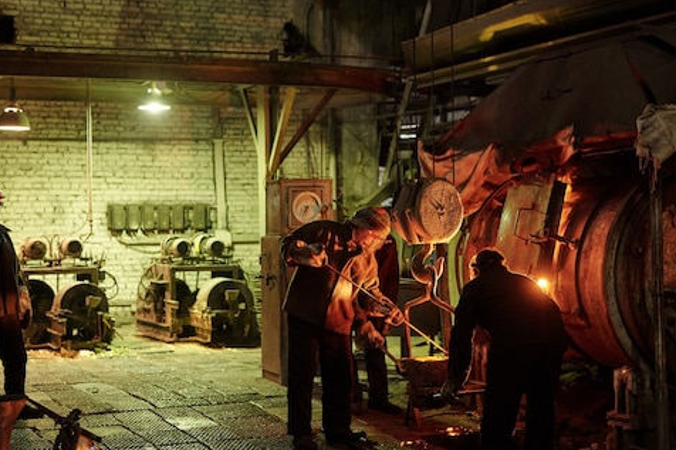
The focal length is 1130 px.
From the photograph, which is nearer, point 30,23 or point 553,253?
point 553,253

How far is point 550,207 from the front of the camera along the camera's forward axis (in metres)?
10.2

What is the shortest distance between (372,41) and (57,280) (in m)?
7.00

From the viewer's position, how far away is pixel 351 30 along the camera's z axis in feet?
66.9

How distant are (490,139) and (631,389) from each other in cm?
315

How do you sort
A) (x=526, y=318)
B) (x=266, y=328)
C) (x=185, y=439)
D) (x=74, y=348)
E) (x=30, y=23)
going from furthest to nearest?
(x=30, y=23) → (x=74, y=348) → (x=266, y=328) → (x=185, y=439) → (x=526, y=318)

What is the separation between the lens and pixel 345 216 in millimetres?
19534

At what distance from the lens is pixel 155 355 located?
603 inches

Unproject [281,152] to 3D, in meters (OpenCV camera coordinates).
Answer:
(-0.75, -0.97, 15.26)

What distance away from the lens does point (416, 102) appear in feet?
61.8

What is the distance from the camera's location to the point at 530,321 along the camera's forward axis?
7878 mm

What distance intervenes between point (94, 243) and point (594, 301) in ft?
38.0

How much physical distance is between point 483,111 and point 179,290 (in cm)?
715

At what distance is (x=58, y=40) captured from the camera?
1902 cm

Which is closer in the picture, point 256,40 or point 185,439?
point 185,439

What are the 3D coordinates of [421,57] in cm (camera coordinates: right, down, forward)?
(101, -204, 1383)

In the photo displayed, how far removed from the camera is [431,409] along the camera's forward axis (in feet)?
35.5

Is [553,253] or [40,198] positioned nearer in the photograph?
[553,253]

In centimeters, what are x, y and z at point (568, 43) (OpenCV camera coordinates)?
(235, -185, 1155)

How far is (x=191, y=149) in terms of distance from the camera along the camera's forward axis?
20.0 m

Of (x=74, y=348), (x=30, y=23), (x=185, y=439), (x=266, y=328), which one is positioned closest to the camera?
(x=185, y=439)

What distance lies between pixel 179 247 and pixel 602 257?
30.0ft

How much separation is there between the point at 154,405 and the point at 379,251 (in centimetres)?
273
